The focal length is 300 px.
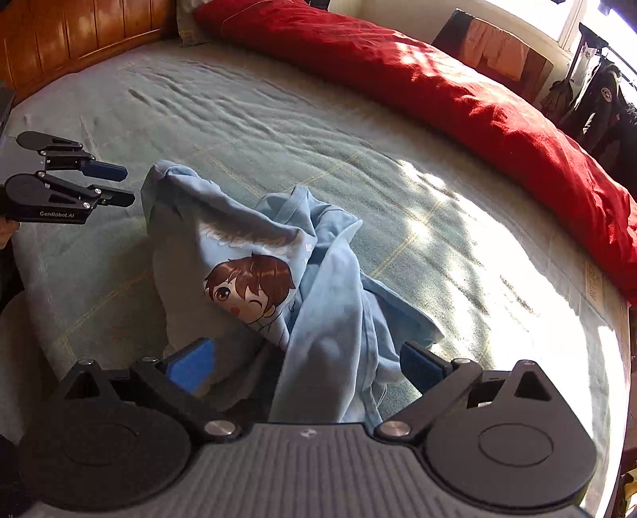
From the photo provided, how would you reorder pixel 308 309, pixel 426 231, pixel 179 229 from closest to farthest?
pixel 308 309 → pixel 179 229 → pixel 426 231

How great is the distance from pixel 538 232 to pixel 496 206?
0.114m

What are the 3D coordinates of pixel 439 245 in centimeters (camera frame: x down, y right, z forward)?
(-4.2, 17.8, 38.2)

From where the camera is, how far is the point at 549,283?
39.5 cm

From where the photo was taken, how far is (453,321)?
0.313 metres

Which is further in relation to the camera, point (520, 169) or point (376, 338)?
point (520, 169)

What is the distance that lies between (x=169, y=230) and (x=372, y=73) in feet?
2.026

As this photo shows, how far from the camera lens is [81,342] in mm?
235

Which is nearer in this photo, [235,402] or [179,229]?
[235,402]

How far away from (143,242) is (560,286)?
0.660m

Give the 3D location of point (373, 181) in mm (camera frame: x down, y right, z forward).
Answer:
(-147, 99, 443)

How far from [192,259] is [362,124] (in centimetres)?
47.0

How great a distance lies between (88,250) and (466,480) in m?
0.394

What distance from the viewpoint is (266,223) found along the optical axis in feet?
0.839

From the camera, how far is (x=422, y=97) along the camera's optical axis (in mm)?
560

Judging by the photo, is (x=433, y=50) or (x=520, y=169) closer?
(x=520, y=169)

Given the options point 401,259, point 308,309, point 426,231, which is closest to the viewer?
point 308,309

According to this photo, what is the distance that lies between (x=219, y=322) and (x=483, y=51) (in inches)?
70.83

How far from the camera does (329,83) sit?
0.665m

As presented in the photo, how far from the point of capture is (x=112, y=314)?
0.840ft

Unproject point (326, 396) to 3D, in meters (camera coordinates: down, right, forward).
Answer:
(0.079, 0.010, 0.184)

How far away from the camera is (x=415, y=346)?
4.92 inches

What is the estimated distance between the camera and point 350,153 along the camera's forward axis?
0.474 metres
